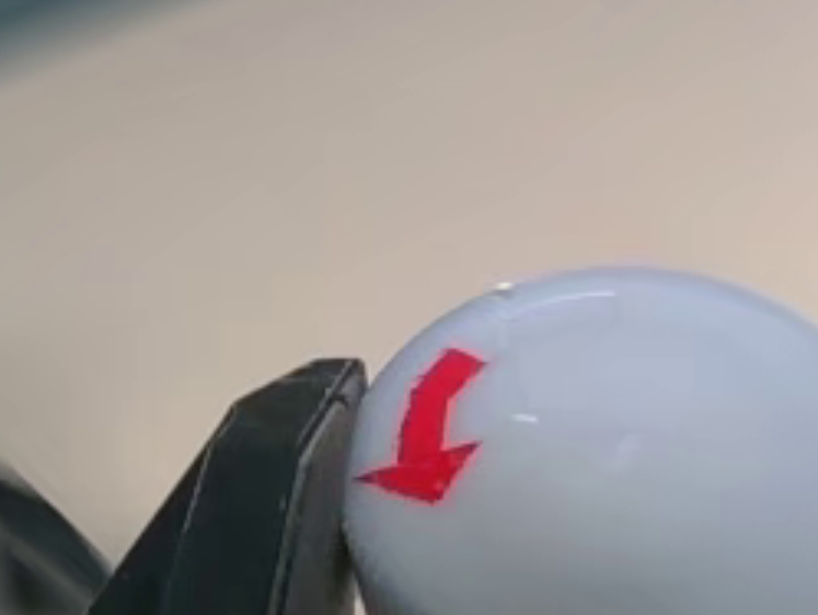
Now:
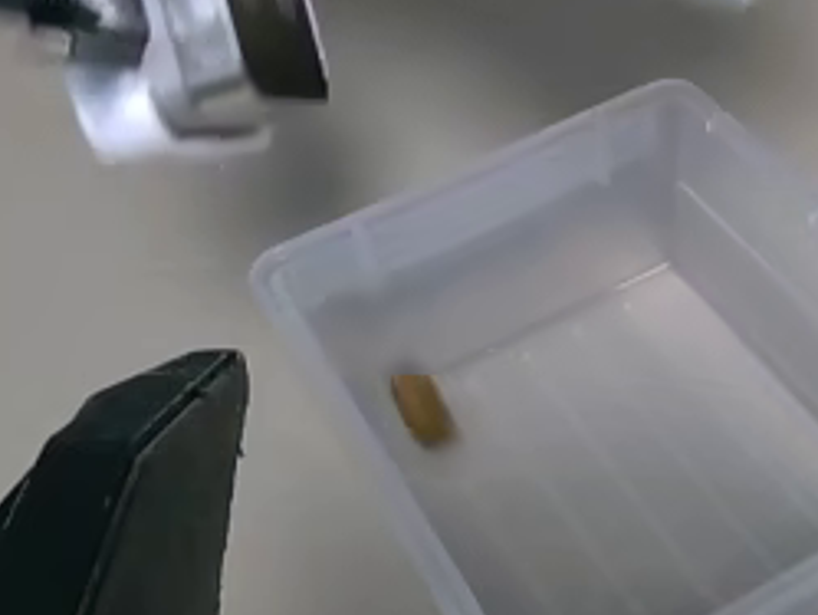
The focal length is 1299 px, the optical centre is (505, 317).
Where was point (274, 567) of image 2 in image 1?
out of view
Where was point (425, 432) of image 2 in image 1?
out of view
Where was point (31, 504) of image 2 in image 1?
on the gripper
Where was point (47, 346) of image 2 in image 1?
out of view
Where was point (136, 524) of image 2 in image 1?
on the gripper
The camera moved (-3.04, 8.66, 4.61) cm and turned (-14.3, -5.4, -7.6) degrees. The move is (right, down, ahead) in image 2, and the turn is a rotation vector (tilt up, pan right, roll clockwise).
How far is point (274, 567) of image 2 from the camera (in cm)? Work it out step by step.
Same point in image 1: out of view, so can't triangulate
Depth ≈ 25.6 cm
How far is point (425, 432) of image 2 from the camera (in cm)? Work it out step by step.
Same point in image 1: out of view, so can't triangulate
Depth ≈ 26.8 cm
